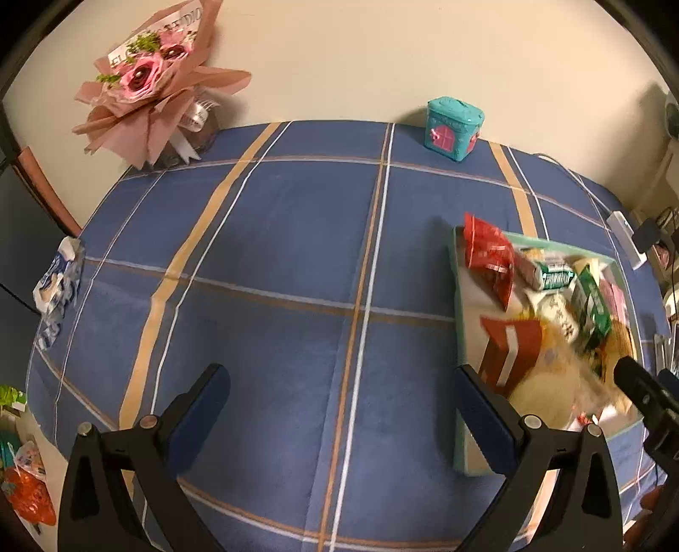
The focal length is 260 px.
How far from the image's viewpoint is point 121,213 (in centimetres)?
36.1

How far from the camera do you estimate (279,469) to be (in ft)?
0.573

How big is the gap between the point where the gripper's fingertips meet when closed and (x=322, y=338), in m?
0.100

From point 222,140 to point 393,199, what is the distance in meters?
0.387

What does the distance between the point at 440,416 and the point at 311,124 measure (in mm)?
503

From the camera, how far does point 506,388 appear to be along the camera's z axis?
160mm

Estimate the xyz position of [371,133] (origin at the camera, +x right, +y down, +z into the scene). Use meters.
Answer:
(0.059, -0.273, 0.391)

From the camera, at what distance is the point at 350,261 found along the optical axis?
0.266 meters

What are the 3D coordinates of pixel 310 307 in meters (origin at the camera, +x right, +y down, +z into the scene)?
(-0.026, 0.015, 0.245)

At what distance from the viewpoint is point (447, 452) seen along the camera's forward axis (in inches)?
6.79

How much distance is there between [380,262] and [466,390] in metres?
0.187

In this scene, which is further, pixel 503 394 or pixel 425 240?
pixel 425 240

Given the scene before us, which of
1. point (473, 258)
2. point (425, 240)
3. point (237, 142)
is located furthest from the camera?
point (237, 142)

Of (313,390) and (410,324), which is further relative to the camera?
(410,324)

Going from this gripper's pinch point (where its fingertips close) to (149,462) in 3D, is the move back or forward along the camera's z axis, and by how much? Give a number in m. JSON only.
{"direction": "back", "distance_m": 0.086}

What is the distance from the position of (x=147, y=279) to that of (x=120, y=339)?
0.288 ft

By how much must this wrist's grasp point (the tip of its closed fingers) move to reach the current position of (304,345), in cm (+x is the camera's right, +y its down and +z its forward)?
(-2.9, 1.3, 9.7)

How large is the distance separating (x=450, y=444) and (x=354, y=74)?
54.3 cm

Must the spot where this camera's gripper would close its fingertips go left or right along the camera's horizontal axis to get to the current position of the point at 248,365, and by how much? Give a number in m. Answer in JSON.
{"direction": "left", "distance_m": 0.081}

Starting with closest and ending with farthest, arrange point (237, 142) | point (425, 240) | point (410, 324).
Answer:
point (410, 324) → point (425, 240) → point (237, 142)

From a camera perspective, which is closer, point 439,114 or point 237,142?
point 439,114

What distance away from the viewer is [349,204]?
0.304 meters

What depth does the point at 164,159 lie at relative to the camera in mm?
390

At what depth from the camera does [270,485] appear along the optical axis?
0.167m

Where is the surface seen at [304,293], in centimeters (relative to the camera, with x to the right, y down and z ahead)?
(-3.3, 0.2, 25.2)

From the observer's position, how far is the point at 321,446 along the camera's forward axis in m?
0.184

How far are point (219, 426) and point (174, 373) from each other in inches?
2.95
